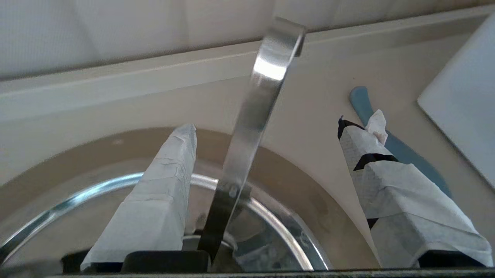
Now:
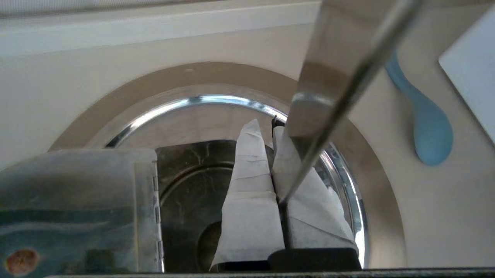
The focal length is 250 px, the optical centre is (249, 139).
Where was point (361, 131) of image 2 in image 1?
[337, 199]
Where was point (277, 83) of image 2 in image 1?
[227, 148]
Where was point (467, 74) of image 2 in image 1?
[453, 117]
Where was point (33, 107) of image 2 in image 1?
out of view
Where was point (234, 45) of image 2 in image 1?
[177, 106]
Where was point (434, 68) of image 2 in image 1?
[415, 111]
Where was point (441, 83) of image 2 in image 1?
[425, 128]
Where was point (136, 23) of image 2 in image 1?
[50, 93]
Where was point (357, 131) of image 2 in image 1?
[331, 201]
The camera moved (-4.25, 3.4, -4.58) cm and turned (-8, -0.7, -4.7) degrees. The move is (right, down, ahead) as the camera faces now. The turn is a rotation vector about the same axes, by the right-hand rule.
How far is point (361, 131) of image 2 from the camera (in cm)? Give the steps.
Same point in image 1: (337, 199)
Lens distortion: small
Without the rotation = (337, 199) rotated by (8, 0.7, 4.7) degrees = (334, 170)
Shift in y = 170 - 131 = 39 px
Pixels from centre = 170 - 139 = 31 px
Depth = (focal length * move down - pixels from centre * move ahead) / shift = (250 * 3.4 - 31 * (-4.58)) / 39 = (850 - (-141.98)) / 39 = 991.98 / 39 = 25.4 cm
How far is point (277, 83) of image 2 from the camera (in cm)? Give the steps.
Same point in image 1: (227, 148)
Lens distortion: small
Without the rotation = (227, 148) rotated by (8, 0.7, 4.7) degrees = (231, 111)
Shift in x = 231 - 277 = -46 px
Pixels from centre = 231 - 249 = -18 px
Depth = (focal length * move right - pixels from centre * move ahead) / shift = (250 * (-4.25) - (-18) * (-4.58)) / (-46) = (-1062.5 - 82.44) / (-46) = -1144.94 / (-46) = 24.9 cm
